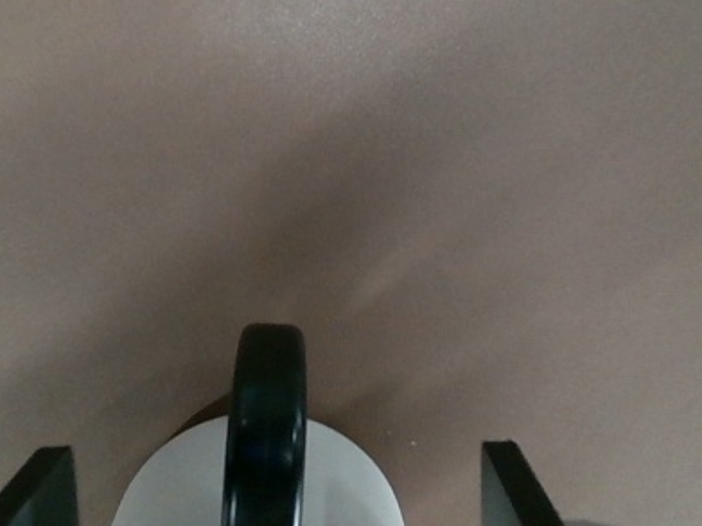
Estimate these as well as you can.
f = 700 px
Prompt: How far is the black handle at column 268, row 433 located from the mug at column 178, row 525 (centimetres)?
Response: Estimated: 3.6 cm.

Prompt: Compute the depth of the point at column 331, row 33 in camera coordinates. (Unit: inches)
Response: I'd estimate 7.5 in.

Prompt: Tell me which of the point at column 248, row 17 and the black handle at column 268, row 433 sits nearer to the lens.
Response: The closer one is the black handle at column 268, row 433.

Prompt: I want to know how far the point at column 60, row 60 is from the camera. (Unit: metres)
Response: 0.186 m from the camera.

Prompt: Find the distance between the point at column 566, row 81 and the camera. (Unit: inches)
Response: Close to 7.8 in.

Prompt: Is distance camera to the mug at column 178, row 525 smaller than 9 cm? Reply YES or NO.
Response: NO

